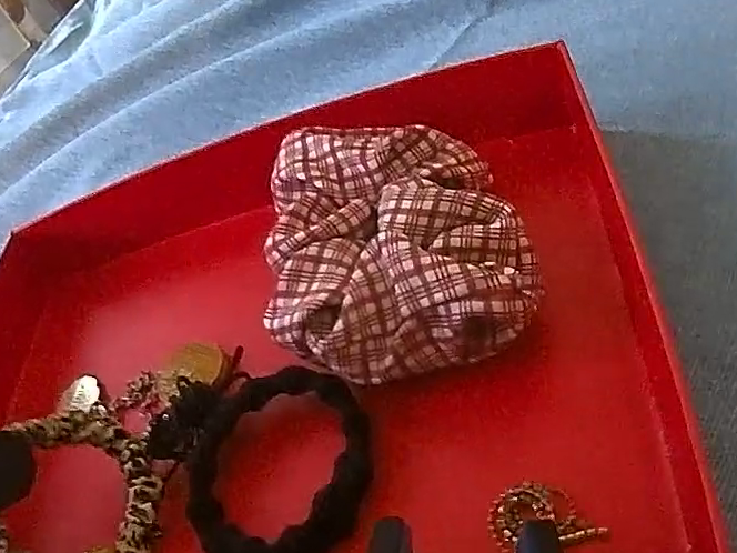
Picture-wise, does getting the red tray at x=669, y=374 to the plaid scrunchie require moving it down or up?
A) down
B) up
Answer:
B
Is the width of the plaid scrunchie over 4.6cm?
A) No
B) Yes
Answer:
B
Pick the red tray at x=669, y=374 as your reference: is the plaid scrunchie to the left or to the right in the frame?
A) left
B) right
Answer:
A
